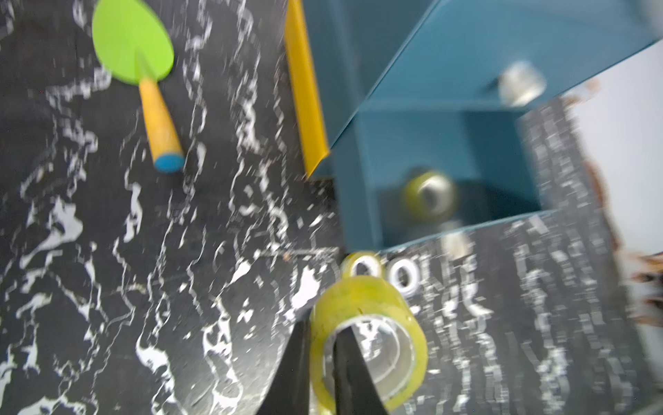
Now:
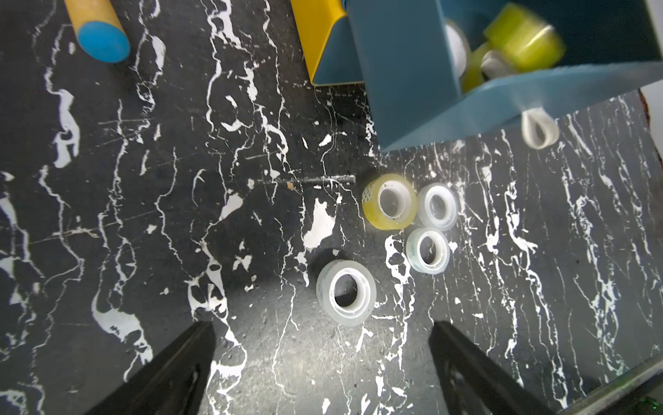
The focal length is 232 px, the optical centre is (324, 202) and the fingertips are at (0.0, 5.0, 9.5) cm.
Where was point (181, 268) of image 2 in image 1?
[201, 318]
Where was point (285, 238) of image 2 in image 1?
[278, 299]
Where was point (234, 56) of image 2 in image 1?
[252, 159]
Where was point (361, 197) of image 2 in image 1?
[340, 268]
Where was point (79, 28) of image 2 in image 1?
[156, 157]
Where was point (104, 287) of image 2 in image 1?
[146, 330]
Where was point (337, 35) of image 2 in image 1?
[324, 163]
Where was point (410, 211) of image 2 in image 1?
[378, 280]
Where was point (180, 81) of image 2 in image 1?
[213, 178]
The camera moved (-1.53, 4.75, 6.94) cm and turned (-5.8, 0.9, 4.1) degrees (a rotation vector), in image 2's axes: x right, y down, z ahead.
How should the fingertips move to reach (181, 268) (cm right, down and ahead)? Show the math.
Same point in image 1: (201, 318)
Lens distortion: small, but non-square pixels can throw off triangulation
Depth by eye ≈ 16.6 cm
Right of the camera ≈ -10.2 cm
Down from the camera ≈ 4.4 cm
Offset = (right, down, depth) − fingertips = (-10.2, 4.4, 16.6) − (0.0, 5.0, 9.5) = (-10.2, -0.6, 7.1) cm
Between the fingers? no
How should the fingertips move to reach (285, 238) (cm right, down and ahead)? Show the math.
Same point in image 1: (278, 299)
Lens distortion: small, but non-square pixels can throw off triangulation
Depth by eye ≈ 19.1 cm
Right of the camera ≈ -3.2 cm
Down from the camera ≈ 2.8 cm
Offset = (right, down, depth) − fingertips = (-3.2, 2.8, 19.1) − (0.0, 5.0, 9.5) = (-3.2, -2.2, 9.6) cm
Between the fingers? no
